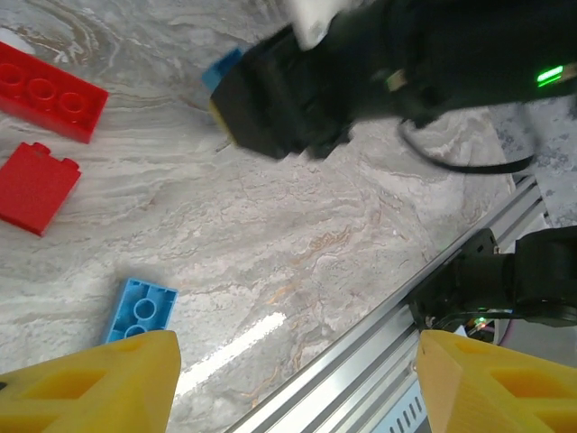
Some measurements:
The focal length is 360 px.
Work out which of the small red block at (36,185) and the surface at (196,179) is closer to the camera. small red block at (36,185)
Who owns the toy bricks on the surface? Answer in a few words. Can't tell from the photo.
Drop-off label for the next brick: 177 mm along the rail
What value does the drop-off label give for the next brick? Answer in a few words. 177 mm
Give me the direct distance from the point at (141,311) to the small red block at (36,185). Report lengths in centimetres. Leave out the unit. 9.2
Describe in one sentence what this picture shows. Toy bricks lie on a marble-patterned surface beside a metal rail, with yellow gripper fingers at the bottom edge and a blurry black robot arm reaching in from the upper right.
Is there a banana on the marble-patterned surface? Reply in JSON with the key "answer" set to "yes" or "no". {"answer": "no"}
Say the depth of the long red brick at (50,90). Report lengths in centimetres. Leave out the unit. 20.5
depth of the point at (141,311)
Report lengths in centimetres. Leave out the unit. 21.7
